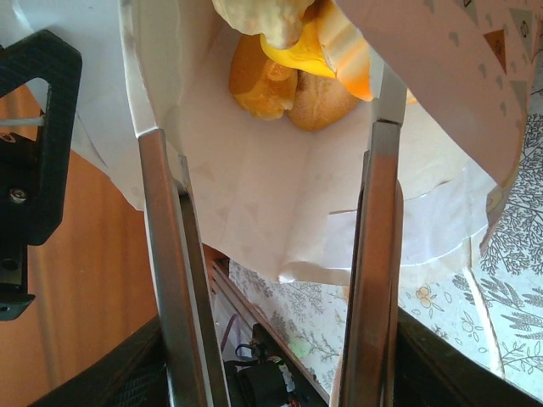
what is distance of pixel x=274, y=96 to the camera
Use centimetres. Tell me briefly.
Seen from the camera, pixel x=274, y=96 lies at a depth of 23.7cm.
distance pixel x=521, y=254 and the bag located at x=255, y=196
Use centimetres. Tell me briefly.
The real-world distance between pixel x=521, y=254 and the bag located at x=255, y=196 is approximately 18.1cm.
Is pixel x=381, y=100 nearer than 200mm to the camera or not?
yes
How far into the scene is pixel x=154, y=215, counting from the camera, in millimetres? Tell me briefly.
Measured from the camera, pixel x=154, y=215 is 78mm away.
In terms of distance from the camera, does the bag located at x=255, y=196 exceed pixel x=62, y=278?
no
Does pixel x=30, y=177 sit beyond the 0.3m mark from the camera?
no
